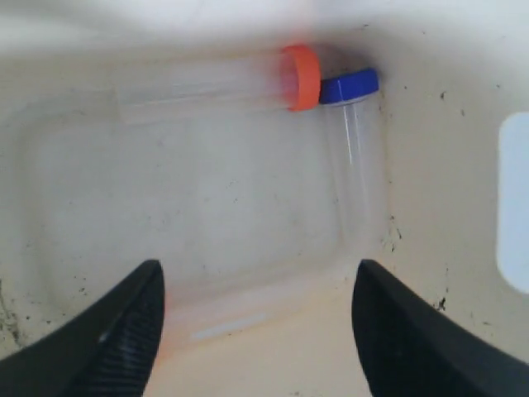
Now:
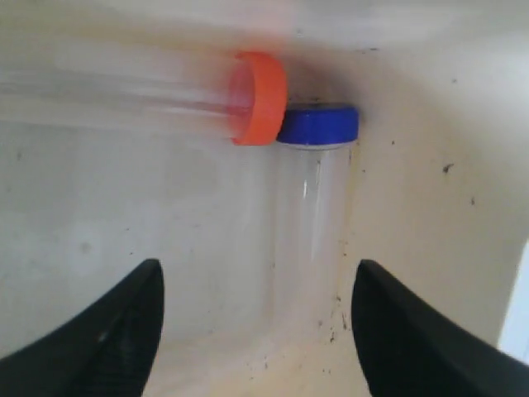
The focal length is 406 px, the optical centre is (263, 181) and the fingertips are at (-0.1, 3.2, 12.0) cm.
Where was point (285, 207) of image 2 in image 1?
[336, 152]
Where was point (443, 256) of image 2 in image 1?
[455, 160]
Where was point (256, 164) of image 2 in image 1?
[311, 123]
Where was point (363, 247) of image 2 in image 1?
[402, 175]
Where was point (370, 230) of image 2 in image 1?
[404, 158]
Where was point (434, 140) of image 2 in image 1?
[431, 77]
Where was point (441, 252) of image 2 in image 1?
[454, 158]
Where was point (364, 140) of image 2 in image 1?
[386, 91]
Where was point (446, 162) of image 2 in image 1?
[441, 91]
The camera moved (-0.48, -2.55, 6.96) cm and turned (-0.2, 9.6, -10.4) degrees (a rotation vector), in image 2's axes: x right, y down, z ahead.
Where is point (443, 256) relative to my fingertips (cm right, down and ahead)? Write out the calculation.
In image 1: (455, 160)
Lens distortion: small
With the camera's turn undone = (455, 160) rotated by (0.2, -9.6, 10.4) degrees = (378, 187)
Shift in y = 187 − 256 = -69 px
Pixels from centre = 187 − 181 = 6 px
Depth = (focal length × move down − pixels from centre × move ahead) ÷ shift = (406 × (-2.55) − 6 × 6.96) ÷ (-69) = (-1035.3 − 41.76) ÷ (-69) = -1077.06 ÷ (-69) = 15.6 cm
Right of the camera = (x − centre x) × depth ÷ focal length = (443 − 263) × 15.6 ÷ 406 = 6.9 cm
Down from the camera = (y − centre y) × depth ÷ focal length = (256 − 181) × 15.6 ÷ 406 = 2.9 cm
From the fingertips = (right, down, depth) − fingertips = (6.9, 2.9, 15.6) − (-0.1, 3.2, 12.0) = (7.0, -0.3, 3.6) cm
Would the fingertips close on that exact spot? no
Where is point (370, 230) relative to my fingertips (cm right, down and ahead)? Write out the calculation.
In image 1: (404, 158)
Lens distortion: small
With the camera's turn undone = (404, 158) rotated by (0.2, -9.6, 10.4) degrees = (334, 176)
Shift in y = 176 − 230 = -54 px
Pixels from centre = 176 − 181 = -5 px
Depth = (focal length × move down − pixels from centre × move ahead) ÷ shift = (406 × (-2.55) − (-5) × 6.96) ÷ (-54) = (-1035.3 − (-34.8)) ÷ (-54) = -1000.5 ÷ (-54) = 18.5 cm
Right of the camera = (x − centre x) × depth ÷ focal length = (370 − 263) × 18.5 ÷ 406 = 4.9 cm
Down from the camera = (y − centre y) × depth ÷ focal length = (230 − 181) × 18.5 ÷ 406 = 2.2 cm
From the fingertips = (right, down, depth) − fingertips = (4.9, 2.2, 18.5) − (-0.1, 3.2, 12.0) = (5.0, -1.0, 6.5) cm
Would the fingertips close on that exact spot? no
